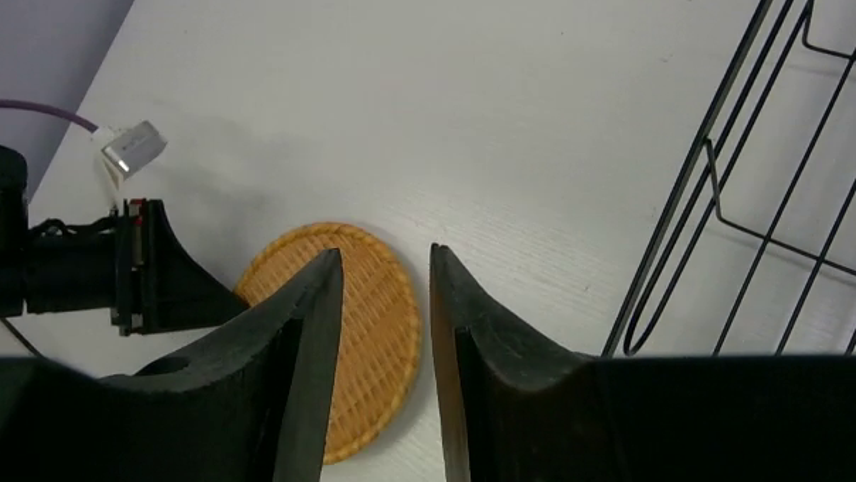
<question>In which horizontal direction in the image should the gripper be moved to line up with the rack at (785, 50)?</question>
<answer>right</answer>
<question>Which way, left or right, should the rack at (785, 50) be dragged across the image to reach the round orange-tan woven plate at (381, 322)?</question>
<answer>left</answer>
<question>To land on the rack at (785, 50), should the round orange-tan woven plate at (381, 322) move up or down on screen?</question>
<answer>up</answer>
